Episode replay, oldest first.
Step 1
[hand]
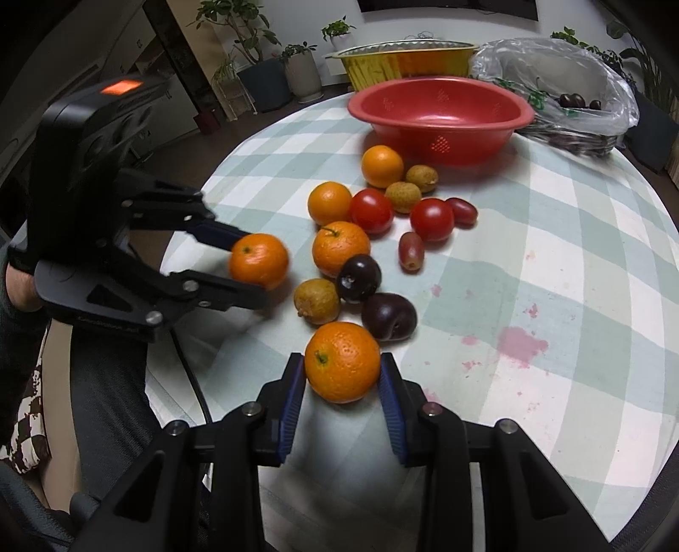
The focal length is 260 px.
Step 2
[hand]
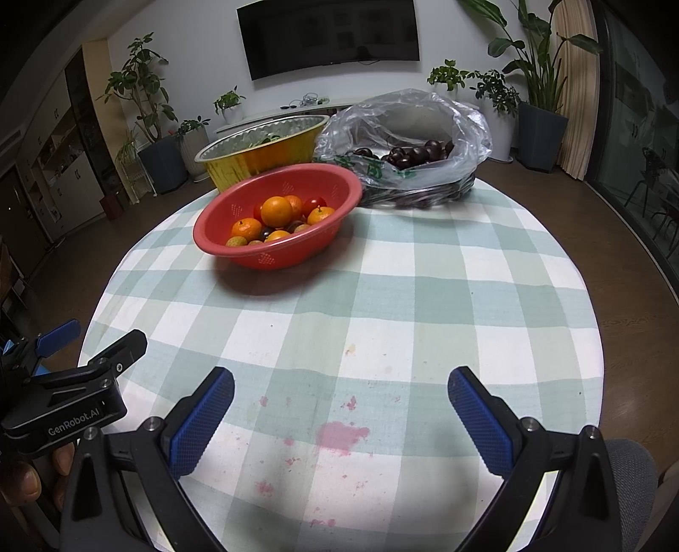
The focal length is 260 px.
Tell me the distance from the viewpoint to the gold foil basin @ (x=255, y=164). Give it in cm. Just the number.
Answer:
32.4
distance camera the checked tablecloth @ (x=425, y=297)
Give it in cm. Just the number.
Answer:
22.5
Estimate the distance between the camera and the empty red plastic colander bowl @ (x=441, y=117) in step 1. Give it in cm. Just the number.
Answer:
26.3
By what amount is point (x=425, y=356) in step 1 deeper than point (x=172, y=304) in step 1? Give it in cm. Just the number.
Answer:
2.5
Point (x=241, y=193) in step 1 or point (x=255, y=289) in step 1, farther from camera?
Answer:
point (x=241, y=193) in step 1
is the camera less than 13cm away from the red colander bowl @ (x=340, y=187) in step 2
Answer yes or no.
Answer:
No.
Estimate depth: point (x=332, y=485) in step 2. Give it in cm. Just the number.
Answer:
13.3
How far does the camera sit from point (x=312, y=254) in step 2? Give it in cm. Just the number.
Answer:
26.6
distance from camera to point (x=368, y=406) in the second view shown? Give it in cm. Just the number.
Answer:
16.7
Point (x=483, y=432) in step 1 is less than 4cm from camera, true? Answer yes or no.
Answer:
No.
